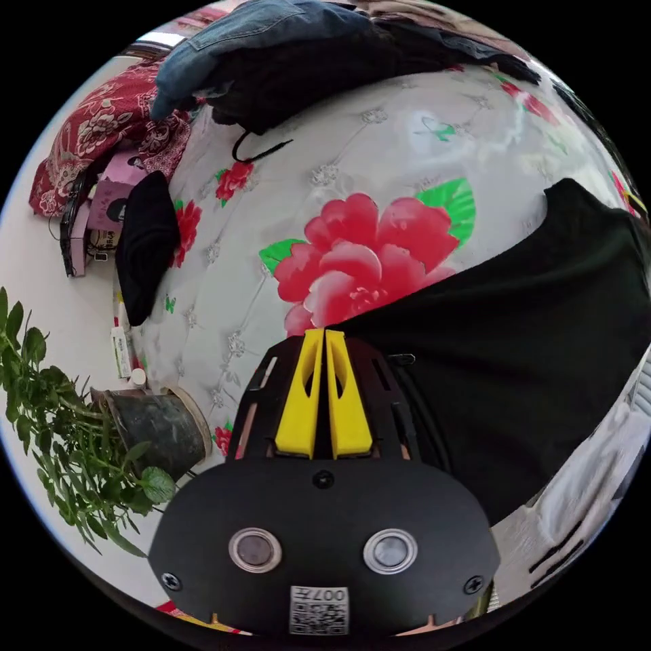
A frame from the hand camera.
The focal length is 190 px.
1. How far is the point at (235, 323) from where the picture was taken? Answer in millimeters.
The camera is 216 mm from the point at (235, 323).
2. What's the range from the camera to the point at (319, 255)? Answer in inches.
Its depth is about 6.8 in.
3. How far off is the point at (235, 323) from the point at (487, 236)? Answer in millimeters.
Around 279 mm, point to point.
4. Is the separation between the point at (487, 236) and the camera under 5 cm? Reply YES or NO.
NO
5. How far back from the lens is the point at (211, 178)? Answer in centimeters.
The depth is 21.8 cm.
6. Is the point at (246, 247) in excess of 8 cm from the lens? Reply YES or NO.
YES
